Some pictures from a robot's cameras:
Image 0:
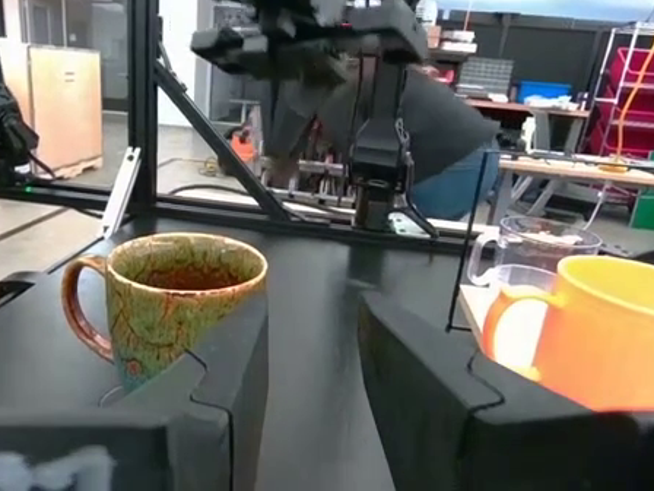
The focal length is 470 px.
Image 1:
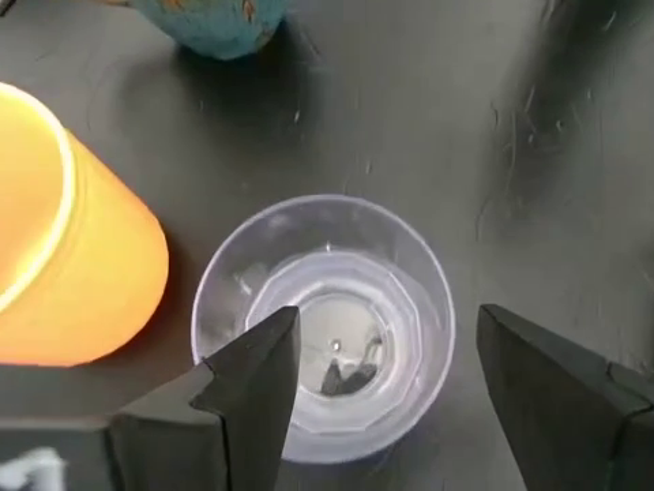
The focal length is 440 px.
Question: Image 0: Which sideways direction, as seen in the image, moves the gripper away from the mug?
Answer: Left.

